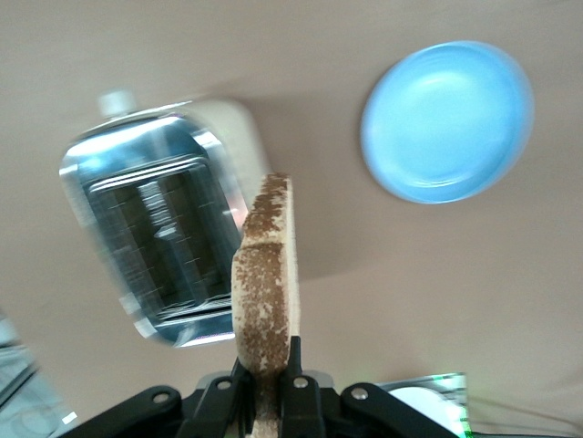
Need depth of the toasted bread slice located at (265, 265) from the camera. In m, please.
0.131
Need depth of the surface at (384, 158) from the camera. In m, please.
0.472
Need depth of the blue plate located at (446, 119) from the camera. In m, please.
0.455
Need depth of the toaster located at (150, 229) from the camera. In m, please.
0.350
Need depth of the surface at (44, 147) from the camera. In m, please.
0.500
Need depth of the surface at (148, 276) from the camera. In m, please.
0.363
